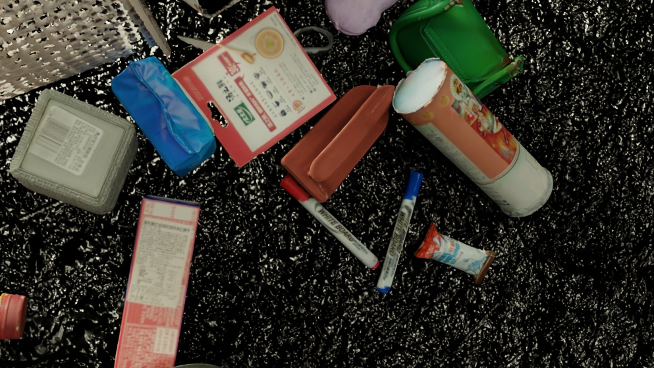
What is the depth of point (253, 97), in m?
0.600
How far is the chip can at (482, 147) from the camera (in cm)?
66.9
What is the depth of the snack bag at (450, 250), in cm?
72.0
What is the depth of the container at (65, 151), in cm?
54.3
